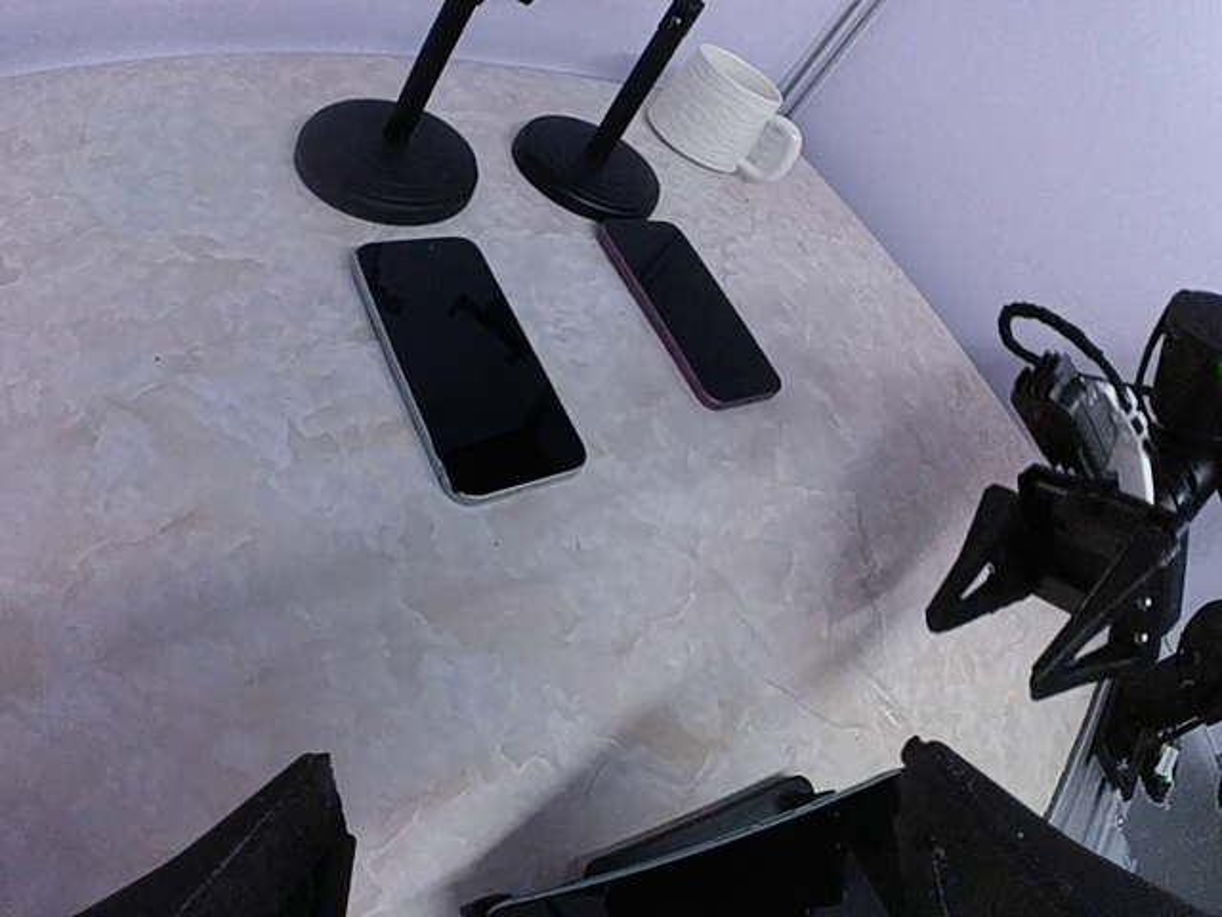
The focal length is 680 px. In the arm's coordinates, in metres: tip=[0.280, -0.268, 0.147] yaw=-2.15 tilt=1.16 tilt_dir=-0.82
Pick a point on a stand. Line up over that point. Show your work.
Stand: pixel (583, 167)
Where the gripper would land: (421, 839)
Gap right in the image ~ 0.043 m
Gap up in the image ~ 0.403 m
Image right, in the arm's axes = (cos(yaw), sin(yaw)) = (cos(-2.15), sin(-2.15)) = (-0.547, -0.837)
Image up, in the arm's axes = (-sin(yaw), cos(yaw)) = (0.837, -0.547)
Move = gap right * image right + gap up * image up = 0.043 * (-0.547, -0.837) + 0.403 * (0.837, -0.547) = (0.314, -0.256) m
New position = tip + move = (0.280, -0.268) + (0.314, -0.256) = (0.594, -0.524) m
Distance to move = sqrt(0.314**2 + (-0.256)**2) = 0.405 m
Lined up already (within 0.02 m)? 0.405 >= 0.02, so no
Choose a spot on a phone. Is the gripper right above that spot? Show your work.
Phone: pixel (499, 434)
Where the gripper would land: (421, 839)
Gap right in the image ~ 0.013 m
Gap up in the image ~ 0.167 m
Image right, in the arm's axes = (cos(yaw), sin(yaw)) = (cos(-2.15), sin(-2.15)) = (-0.547, -0.837)
Image up, in the arm's axes = (-sin(yaw), cos(yaw)) = (0.837, -0.547)
Move = gap right * image right + gap up * image up = 0.013 * (-0.547, -0.837) + 0.167 * (0.837, -0.547) = (0.133, -0.102) m
New position = tip + move = (0.280, -0.268) + (0.133, -0.102) = (0.413, -0.370) m
Distance to move = sqrt(0.133**2 + (-0.102)**2) = 0.168 m
Lined up (within 0.02 m)? 0.168 >= 0.02, so no
